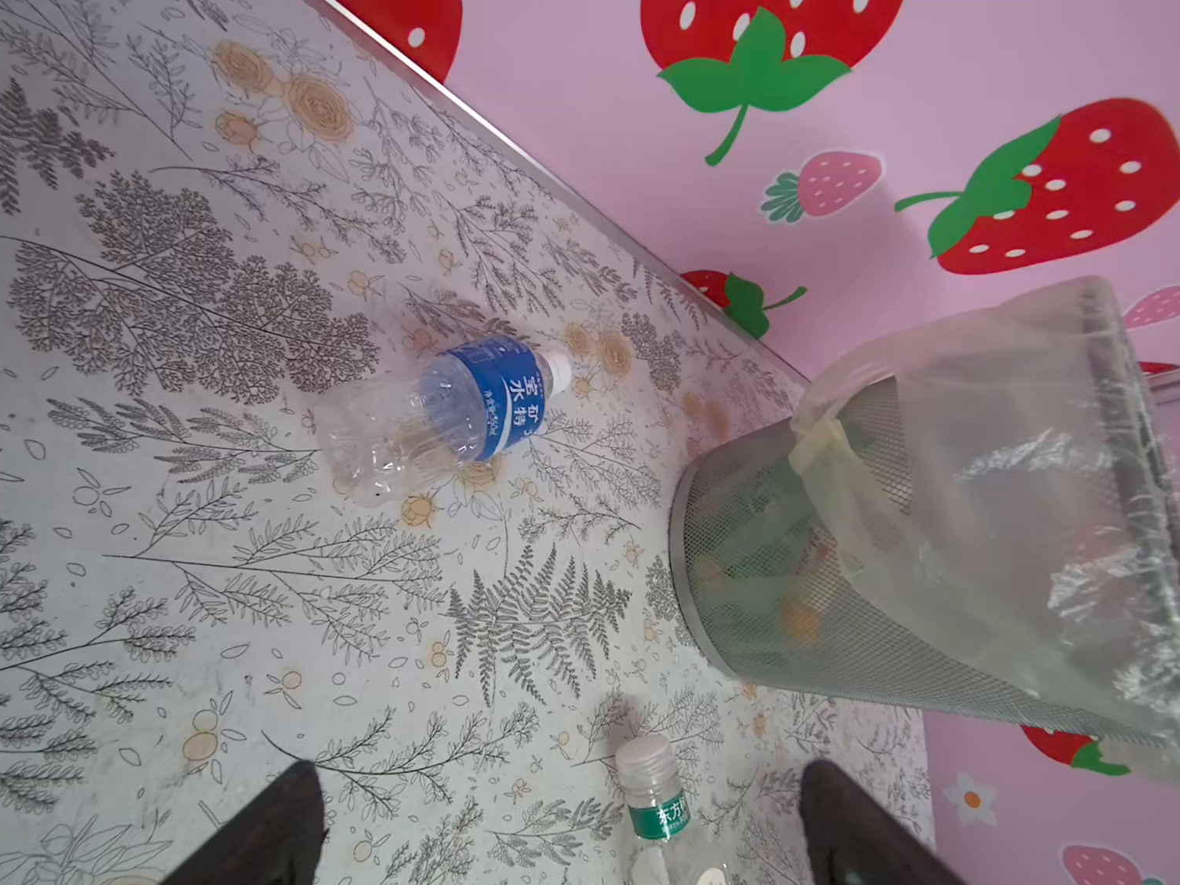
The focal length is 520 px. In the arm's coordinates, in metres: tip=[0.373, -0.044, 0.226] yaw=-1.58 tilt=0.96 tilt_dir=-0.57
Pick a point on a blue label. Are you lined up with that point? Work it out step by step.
Blue label: pixel (497, 358)
Where the gripper would land if it went straight down: (296, 714)
Offset right in the picture ≈ 0.067 m
Offset up in the picture ≈ 0.178 m
Picture right, in the arm's axes = (cos(yaw), sin(yaw)) = (cos(-1.58), sin(-1.58)) = (-0.009, -1.000)
Picture up, in the arm's axes = (-sin(yaw), cos(yaw)) = (1.000, -0.009)
Move = offset right · picture right + offset up · picture up = 0.067 · (-0.009, -1.000) + 0.178 · (1.000, -0.009) = (0.177, -0.069) m
Goal = tip + move = (0.373, -0.044) + (0.177, -0.069) = (0.550, -0.113) m
Length of the move = √(0.177² + (-0.069)²) = 0.190 m
Lined up (within 0.02 m)? 0.190 ≥ 0.02, so no
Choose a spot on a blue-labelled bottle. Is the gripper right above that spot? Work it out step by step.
Blue-labelled bottle: pixel (441, 413)
Where the gripper would land if it went straight down: (296, 714)
Offset right in the picture ≈ 0.046 m
Offset up in the picture ≈ 0.148 m
Picture right, in the arm's axes = (cos(yaw), sin(yaw)) = (cos(-1.58), sin(-1.58)) = (-0.009, -1.000)
Picture up, in the arm's axes = (-sin(yaw), cos(yaw)) = (1.000, -0.009)
Move = offset right · picture right + offset up · picture up = 0.046 · (-0.009, -1.000) + 0.148 · (1.000, -0.009) = (0.148, -0.047) m
Goal = tip + move = (0.373, -0.044) + (0.148, -0.047) = (0.521, -0.091) m
Length of the move = √(0.148² + (-0.047)²) = 0.155 m
Lined up (within 0.02 m)? 0.155 ≥ 0.02, so no
